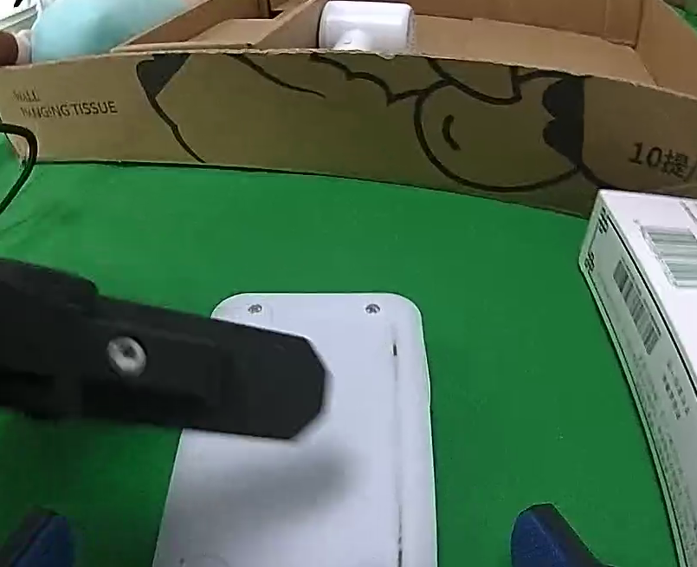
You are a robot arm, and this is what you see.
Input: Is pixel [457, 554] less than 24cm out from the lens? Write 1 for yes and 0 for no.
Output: 1
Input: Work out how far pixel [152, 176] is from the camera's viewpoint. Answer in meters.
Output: 0.269
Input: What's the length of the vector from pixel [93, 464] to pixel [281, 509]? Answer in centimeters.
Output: 7.2
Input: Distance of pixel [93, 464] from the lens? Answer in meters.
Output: 0.152
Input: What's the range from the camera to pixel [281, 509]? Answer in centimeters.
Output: 12.5
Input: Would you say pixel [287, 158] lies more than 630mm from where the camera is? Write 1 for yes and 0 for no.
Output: 0
